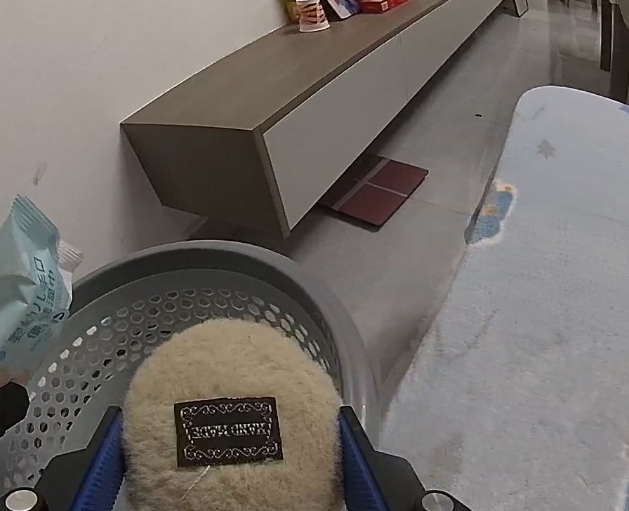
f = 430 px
Is pixel (326,405) farther from the camera than pixel (93,444), or is it the other way around?
pixel (326,405)

Is pixel (237,96) farther from the camera than pixel (70,458), or is it the other way around?
pixel (237,96)

Is pixel (56,62) farther from the camera than the plush ball at (230,458), or is it the other way around?
pixel (56,62)

Estimate the distance between the camera and pixel (1,135). (in centimeters)
approx. 53.1 cm

Checking: how far is pixel (15,100) from my camera right now? (in centimeters)
approx. 53.5 cm

Straight-line distance, pixel (237,96) to the plush ball at (230,458)? (in centimeters)
approx. 67.4 cm

